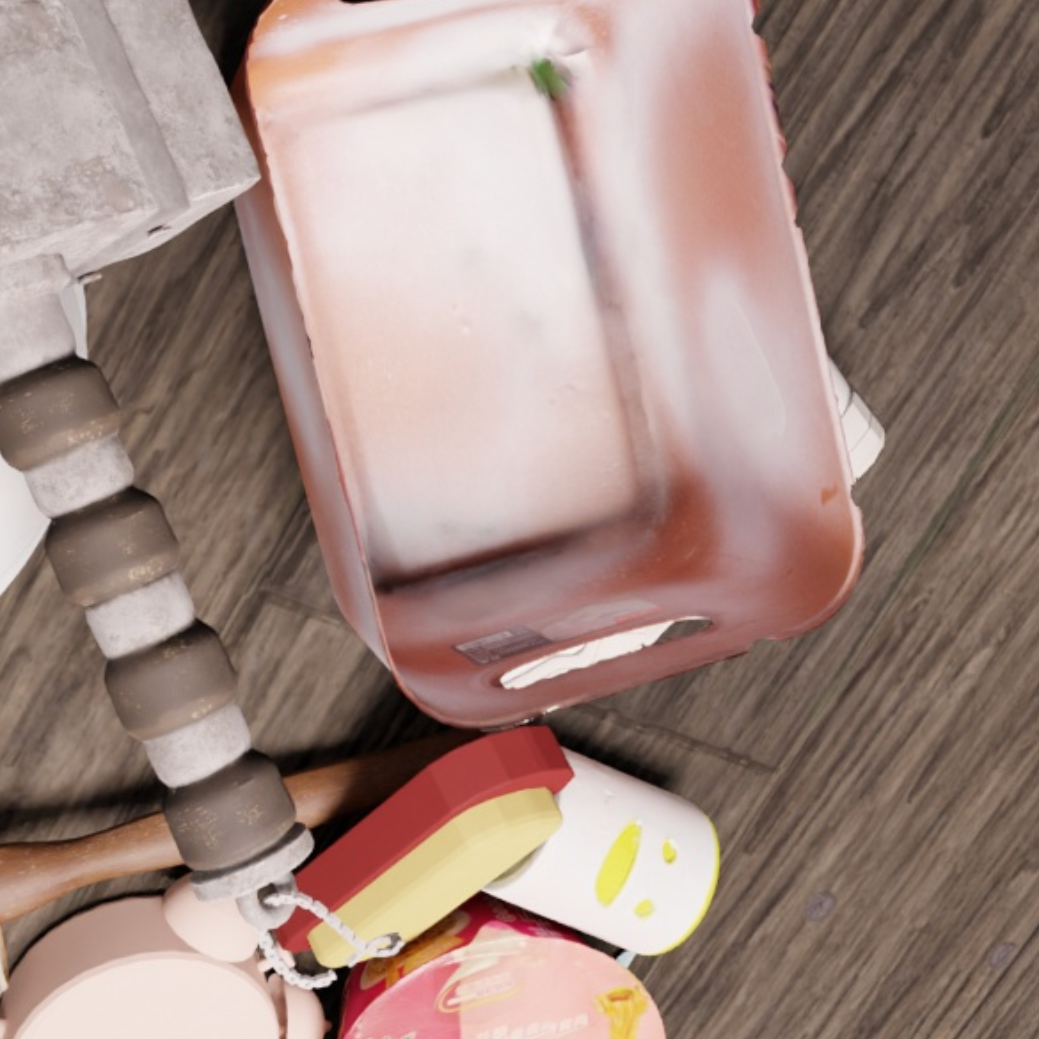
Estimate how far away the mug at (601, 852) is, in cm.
82.6
